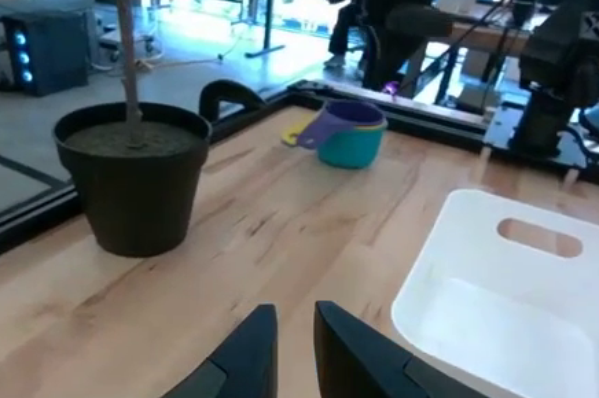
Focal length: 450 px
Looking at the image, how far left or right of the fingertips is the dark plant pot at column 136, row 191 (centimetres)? 9.7 cm to the left.
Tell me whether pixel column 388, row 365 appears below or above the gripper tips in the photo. Below.
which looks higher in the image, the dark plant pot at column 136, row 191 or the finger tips The dark plant pot at column 136, row 191.
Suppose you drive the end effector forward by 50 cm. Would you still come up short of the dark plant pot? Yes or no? No.
